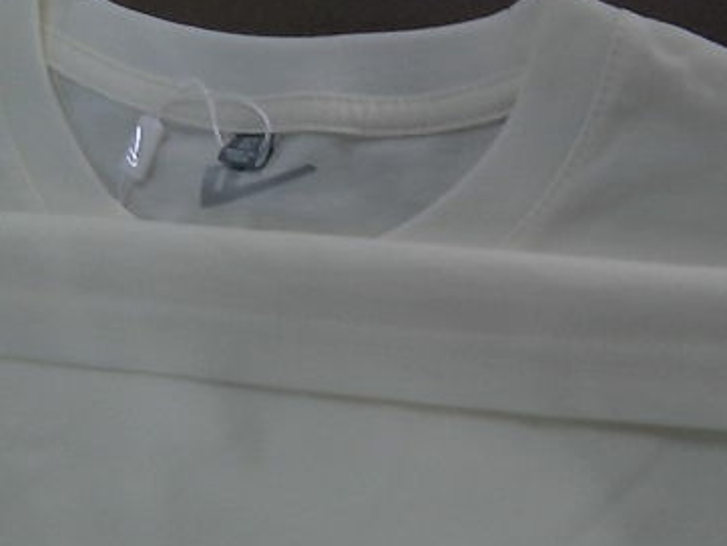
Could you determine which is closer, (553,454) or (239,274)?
(553,454)

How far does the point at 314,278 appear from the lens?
0.265 m

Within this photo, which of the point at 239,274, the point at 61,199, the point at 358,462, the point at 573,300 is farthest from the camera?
the point at 61,199

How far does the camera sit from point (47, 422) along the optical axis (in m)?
0.290

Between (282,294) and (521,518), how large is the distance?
0.092m

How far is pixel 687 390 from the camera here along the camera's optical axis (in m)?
0.218

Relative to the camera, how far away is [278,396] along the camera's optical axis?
265mm

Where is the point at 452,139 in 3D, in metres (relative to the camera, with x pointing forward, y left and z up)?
(0.257, -0.025, 0.037)

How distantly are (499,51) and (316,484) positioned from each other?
12.8cm

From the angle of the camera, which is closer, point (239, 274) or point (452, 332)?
point (452, 332)

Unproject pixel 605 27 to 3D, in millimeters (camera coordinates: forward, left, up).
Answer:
(234, -61, 63)

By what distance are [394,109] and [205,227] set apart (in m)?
0.067

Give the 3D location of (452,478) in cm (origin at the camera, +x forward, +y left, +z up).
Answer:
(24.3, -2.4, -5.5)

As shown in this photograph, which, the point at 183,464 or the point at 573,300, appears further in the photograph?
the point at 183,464

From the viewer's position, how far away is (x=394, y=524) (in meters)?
0.247

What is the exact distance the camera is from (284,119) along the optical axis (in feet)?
0.892

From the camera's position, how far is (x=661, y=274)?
0.710ft

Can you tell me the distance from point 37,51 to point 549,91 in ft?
0.546

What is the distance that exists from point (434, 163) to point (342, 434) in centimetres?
7.9

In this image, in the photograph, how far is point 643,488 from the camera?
22.5 cm

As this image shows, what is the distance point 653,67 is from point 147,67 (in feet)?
0.504

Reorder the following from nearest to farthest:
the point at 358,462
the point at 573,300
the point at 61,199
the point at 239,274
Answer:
the point at 573,300, the point at 358,462, the point at 239,274, the point at 61,199

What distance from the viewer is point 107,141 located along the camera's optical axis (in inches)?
11.66
